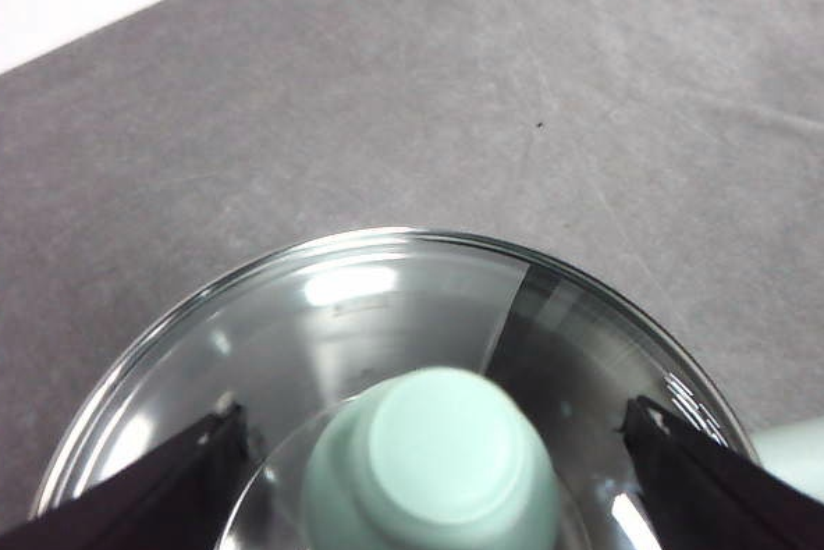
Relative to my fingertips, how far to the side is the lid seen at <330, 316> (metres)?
left 0.032 m
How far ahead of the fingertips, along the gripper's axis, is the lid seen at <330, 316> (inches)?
around 2.3 in
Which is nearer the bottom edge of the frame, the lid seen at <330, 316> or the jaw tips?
the jaw tips
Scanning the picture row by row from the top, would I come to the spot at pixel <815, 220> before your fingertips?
yes
